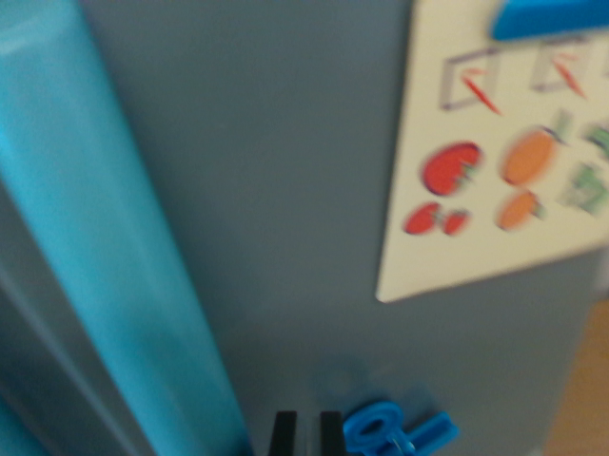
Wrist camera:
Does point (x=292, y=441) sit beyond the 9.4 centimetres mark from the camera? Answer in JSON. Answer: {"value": true}
